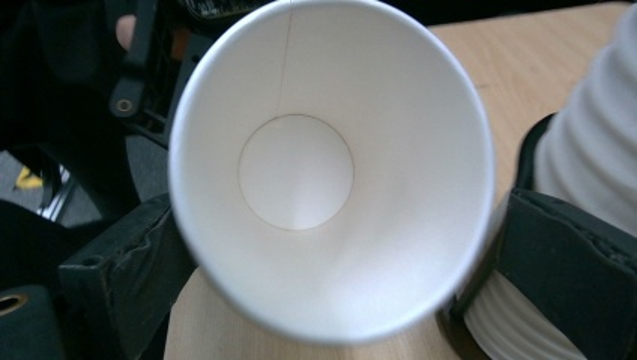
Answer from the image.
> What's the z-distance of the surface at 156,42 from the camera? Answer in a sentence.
The camera sees the surface at 156,42 at a depth of 12.7cm.
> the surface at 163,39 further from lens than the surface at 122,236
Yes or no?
Yes.
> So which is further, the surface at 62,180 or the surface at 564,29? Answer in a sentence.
Checking the surface at 62,180 against the surface at 564,29, the farther from the camera turns out to be the surface at 62,180.
